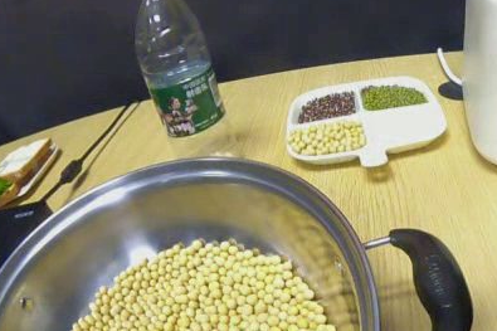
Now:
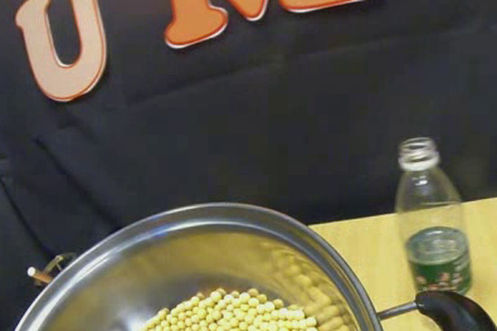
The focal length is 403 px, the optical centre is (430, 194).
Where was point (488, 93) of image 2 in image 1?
out of view
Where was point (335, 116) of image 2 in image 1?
out of view
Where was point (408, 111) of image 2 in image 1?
out of view
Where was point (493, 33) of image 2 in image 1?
out of view
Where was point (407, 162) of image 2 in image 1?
out of view
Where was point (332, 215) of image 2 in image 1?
hidden
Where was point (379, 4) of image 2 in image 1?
out of view
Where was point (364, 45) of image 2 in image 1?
out of view
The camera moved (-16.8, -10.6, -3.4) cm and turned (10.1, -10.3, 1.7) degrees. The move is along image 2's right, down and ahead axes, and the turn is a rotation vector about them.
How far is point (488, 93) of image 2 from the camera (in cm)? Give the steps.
Same point in image 1: out of view, so can't triangulate
Estimated depth ≈ 62.9 cm
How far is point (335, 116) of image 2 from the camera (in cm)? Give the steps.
Same point in image 1: out of view, so can't triangulate
Estimated depth ≈ 62.8 cm
